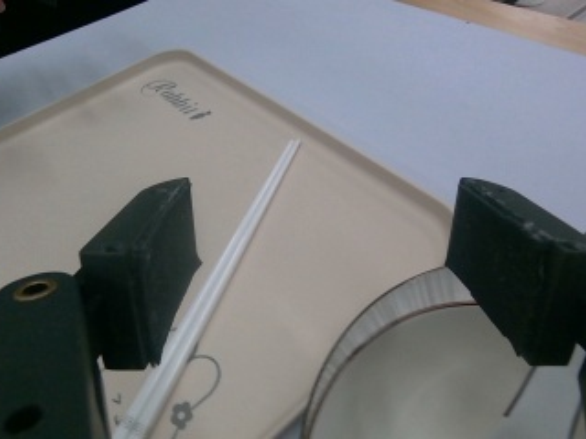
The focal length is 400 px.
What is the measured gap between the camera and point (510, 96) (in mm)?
320

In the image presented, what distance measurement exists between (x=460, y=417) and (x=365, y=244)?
0.116 meters

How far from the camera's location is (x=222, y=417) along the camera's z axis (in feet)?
0.611

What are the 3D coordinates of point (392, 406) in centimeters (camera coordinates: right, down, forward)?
(3.6, 6.7, 14.0)

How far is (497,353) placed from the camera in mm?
132

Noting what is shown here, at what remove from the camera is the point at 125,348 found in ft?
0.248

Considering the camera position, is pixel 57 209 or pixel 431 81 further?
pixel 431 81

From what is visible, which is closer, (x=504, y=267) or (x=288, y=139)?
(x=504, y=267)

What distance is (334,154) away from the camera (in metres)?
0.297

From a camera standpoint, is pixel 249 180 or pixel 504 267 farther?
pixel 249 180

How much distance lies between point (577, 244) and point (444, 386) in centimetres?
8.9

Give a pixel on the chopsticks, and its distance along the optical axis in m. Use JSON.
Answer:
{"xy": [226, 266], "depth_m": 0.245}

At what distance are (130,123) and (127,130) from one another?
11 mm

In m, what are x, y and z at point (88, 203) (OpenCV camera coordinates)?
(-0.155, -0.012, 0.306)

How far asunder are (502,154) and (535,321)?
0.765 ft

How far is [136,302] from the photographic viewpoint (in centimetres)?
7.3

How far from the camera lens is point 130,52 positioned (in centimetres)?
48.8

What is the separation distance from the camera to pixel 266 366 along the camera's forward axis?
0.652 ft
